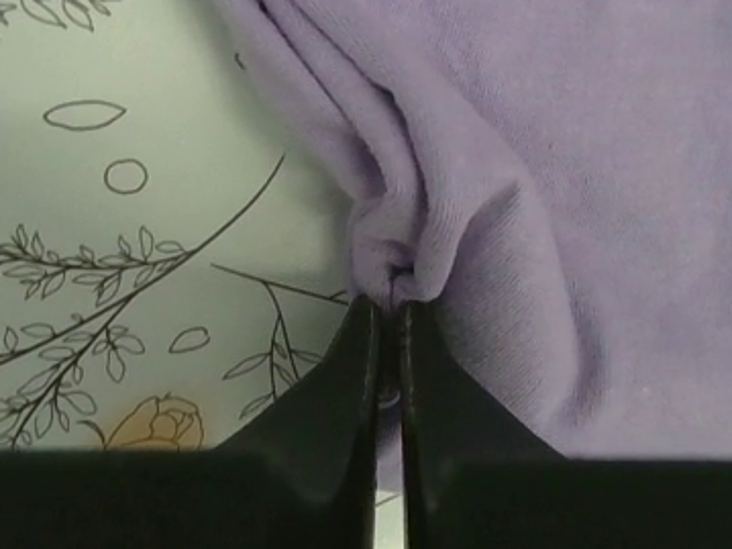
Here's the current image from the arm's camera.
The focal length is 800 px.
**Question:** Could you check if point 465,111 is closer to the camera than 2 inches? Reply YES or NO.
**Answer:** NO

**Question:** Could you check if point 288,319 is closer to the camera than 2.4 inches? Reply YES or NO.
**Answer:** NO

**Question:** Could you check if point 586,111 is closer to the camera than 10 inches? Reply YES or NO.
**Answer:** YES

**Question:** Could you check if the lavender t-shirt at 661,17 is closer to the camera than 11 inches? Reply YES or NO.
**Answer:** YES

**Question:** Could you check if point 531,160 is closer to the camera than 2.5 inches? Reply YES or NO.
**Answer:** NO

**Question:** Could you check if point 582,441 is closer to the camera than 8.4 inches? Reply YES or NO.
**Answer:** YES

